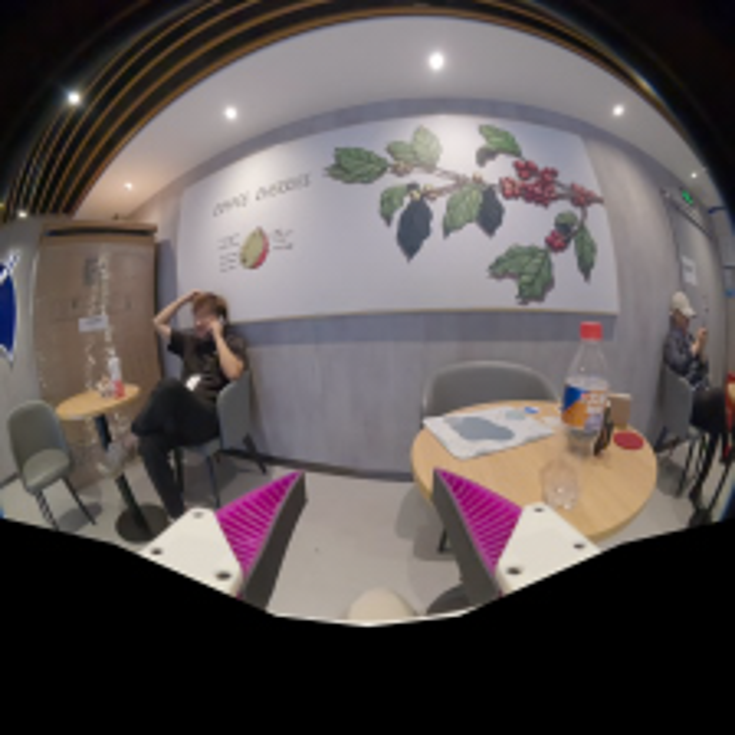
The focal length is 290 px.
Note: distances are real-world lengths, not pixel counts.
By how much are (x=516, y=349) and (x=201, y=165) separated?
8.326 ft

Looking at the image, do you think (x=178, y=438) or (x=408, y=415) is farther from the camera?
(x=408, y=415)

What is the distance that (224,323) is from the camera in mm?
1625

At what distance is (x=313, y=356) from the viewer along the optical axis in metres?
1.636

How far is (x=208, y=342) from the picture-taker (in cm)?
151.8

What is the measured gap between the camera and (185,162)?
145.0cm

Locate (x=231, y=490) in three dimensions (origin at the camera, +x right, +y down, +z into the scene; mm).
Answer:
(-849, 777, 1522)

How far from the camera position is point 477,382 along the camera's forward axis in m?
1.323

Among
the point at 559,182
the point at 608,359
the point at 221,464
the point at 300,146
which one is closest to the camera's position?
the point at 559,182

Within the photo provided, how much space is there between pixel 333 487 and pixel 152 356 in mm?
1641

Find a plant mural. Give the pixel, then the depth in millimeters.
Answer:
[461,198], 1243 millimeters

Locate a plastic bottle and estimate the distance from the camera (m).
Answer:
[585,388], 0.257 m

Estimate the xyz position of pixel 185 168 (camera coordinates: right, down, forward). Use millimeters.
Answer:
(-1488, -1608, 1522)

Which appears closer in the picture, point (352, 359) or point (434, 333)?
point (434, 333)

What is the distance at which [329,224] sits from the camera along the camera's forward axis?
1.419m

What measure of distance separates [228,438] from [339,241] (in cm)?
121.1

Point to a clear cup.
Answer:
[559,490]

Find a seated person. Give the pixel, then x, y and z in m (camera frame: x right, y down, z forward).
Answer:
(191, 378), at (-0.980, 0.073, 1.388)

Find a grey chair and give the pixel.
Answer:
(483,385)

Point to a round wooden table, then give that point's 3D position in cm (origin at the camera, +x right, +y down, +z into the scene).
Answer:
(493,467), at (21.6, 17.4, 43.7)

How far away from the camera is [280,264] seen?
60.01 inches

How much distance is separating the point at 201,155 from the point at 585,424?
8.436ft

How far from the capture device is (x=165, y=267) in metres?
1.733
